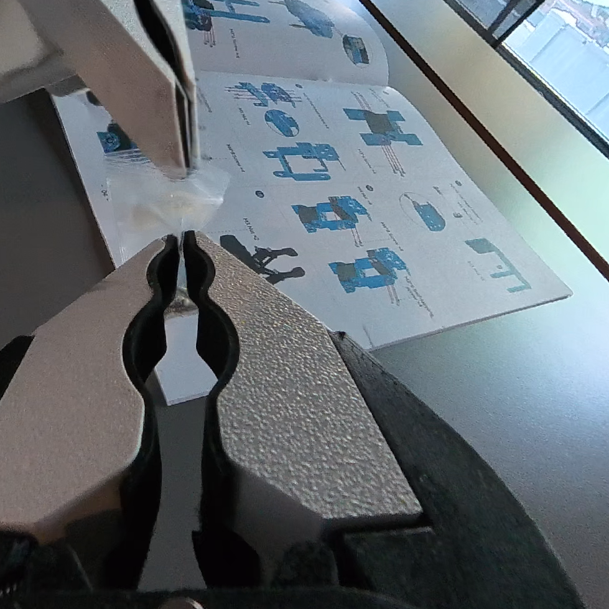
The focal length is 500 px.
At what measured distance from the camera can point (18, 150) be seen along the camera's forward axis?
0.20 m

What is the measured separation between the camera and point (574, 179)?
491mm

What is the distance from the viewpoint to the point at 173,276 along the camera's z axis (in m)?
0.12

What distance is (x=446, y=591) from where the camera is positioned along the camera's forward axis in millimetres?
64

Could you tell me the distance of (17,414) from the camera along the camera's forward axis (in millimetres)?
71

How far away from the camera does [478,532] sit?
71 mm

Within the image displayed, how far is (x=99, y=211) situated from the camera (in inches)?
8.18

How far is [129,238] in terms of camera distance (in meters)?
0.20

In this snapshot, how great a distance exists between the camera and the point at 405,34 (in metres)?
0.53
